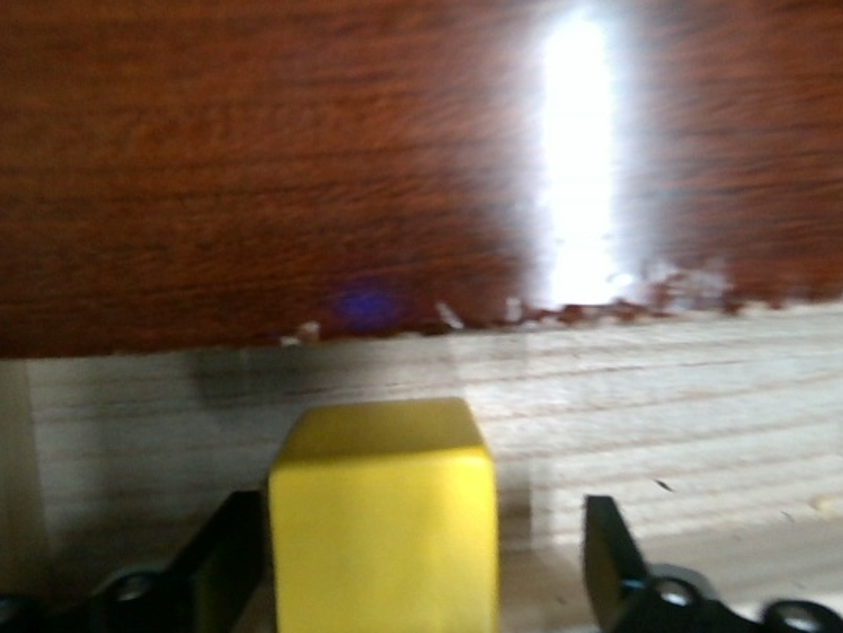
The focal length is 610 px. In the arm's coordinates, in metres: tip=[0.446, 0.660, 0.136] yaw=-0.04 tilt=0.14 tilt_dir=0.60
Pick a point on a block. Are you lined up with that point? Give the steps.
Block: pixel (382, 487)
Spot straight below the gripper: (428, 515)
Offset right in the picture ~ -0.011 m
Offset up in the picture ~ 0.021 m
Picture right, in the arm's axes = (cos(yaw), sin(yaw)) = (cos(-0.04), sin(-0.04)) = (0.999, -0.040)
Picture up, in the arm's axes = (-sin(yaw), cos(yaw)) = (0.040, 0.999)
Move = offset right * picture right + offset up * picture up = -0.011 * (0.999, -0.040) + 0.021 * (0.040, 0.999) = (-0.010, 0.021) m
Goal = tip + move = (0.446, 0.660) + (-0.010, 0.021) = (0.436, 0.681) m
Distance to move = sqrt((-0.010)**2 + 0.021**2) = 0.023 m
Lined up (within 0.02 m)? 0.023 >= 0.02, so no
